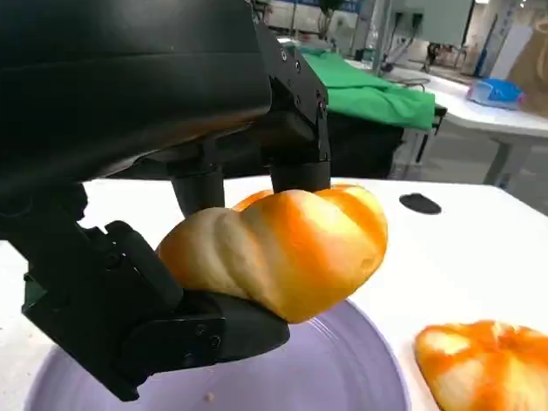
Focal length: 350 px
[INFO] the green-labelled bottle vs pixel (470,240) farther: Green-labelled bottle not visible.
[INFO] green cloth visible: Yes.
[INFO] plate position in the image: (342,379)
